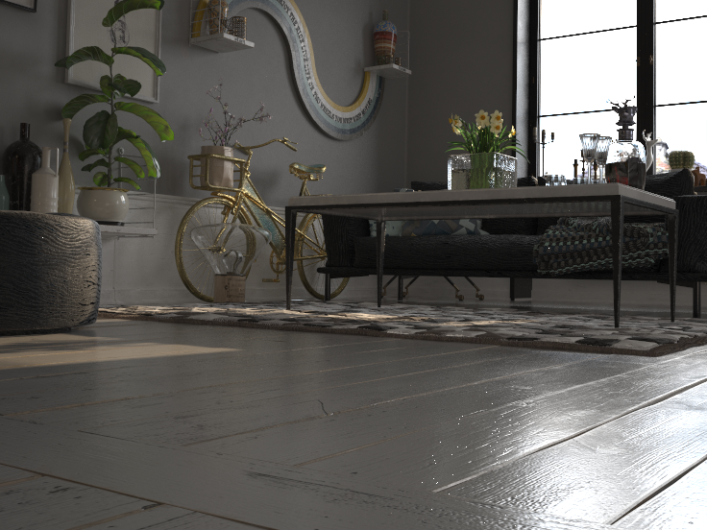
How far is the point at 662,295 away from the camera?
585cm

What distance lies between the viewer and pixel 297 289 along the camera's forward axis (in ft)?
18.6

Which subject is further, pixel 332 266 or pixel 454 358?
pixel 332 266

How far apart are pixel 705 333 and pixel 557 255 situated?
157 centimetres

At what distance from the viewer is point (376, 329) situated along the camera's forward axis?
2592 millimetres

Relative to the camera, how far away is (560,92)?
3846 cm

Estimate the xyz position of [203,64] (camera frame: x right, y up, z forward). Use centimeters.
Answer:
(-88, 117, 497)

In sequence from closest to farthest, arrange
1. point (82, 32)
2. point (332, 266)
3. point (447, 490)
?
point (447, 490) → point (82, 32) → point (332, 266)

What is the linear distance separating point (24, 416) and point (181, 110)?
390 centimetres

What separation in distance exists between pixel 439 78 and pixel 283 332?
14.4ft

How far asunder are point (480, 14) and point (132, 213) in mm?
3276

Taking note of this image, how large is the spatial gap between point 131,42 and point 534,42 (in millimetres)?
3192

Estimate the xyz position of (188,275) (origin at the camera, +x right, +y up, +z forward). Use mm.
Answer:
(-940, -56, 4906)

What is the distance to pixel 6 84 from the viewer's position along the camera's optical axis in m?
3.96

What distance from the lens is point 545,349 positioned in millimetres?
2244

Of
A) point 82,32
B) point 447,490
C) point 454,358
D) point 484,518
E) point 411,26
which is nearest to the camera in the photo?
point 484,518

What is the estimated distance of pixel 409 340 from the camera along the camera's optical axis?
244 centimetres

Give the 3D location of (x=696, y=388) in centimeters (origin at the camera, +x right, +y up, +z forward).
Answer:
(61, -22, 149)

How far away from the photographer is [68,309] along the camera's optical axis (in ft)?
8.07

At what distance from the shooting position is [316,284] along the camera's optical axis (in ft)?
19.3

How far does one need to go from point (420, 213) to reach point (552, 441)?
2.82 m

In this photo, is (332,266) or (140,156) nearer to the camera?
(140,156)
